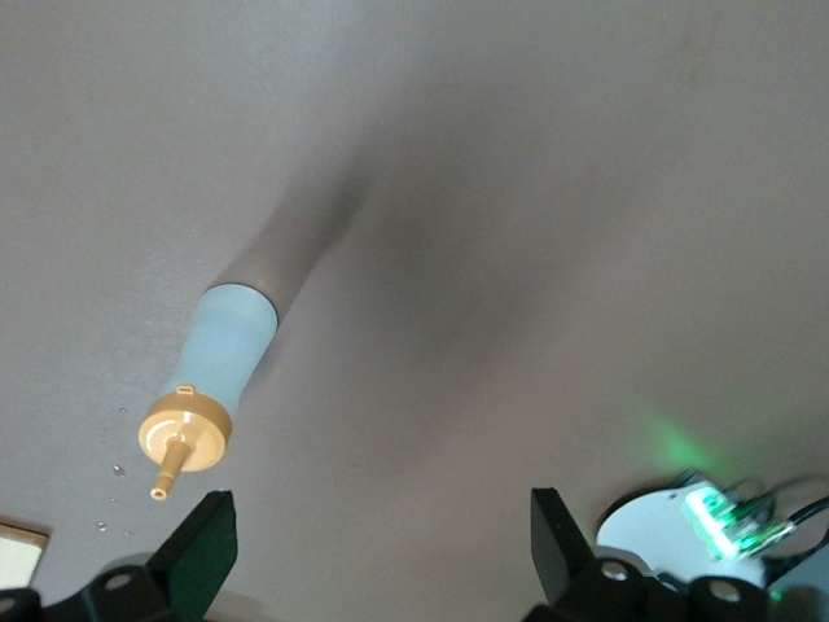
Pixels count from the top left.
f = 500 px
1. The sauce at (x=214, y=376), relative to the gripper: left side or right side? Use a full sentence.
Relative to my fingers, the sauce at (x=214, y=376) is on my left.
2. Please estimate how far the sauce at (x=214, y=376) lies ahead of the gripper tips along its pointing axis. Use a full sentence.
The forward distance from the fingertips along the gripper's axis to the sauce at (x=214, y=376) is 18.6 cm.
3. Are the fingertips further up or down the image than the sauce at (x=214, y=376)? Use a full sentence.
The fingertips are further down in the image.
